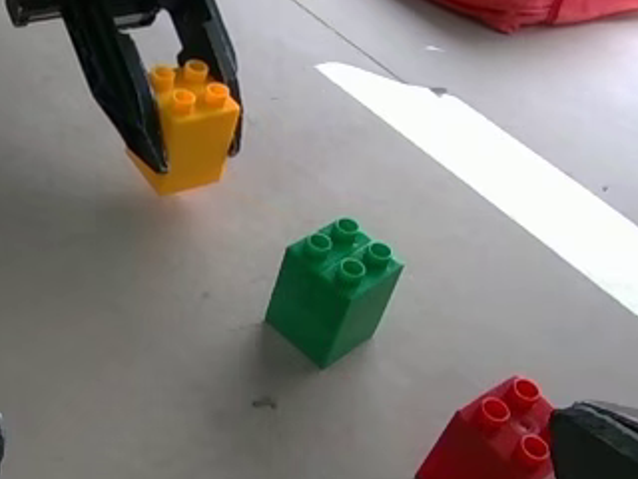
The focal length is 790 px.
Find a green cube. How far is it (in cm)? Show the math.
Position in the image: (335, 278)
Opposite edges: (289, 338), (372, 241)
Size in the image = sqrt((372 - 289)**2 + (338 - 241)**2) = 128 px
True size ~ 4.6 cm
Depth = focal length * true size / size in the image = 790 * 4.6 / 128 = 28.4 cm
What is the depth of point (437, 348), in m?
0.300
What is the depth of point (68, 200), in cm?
32.5
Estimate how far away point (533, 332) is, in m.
0.314
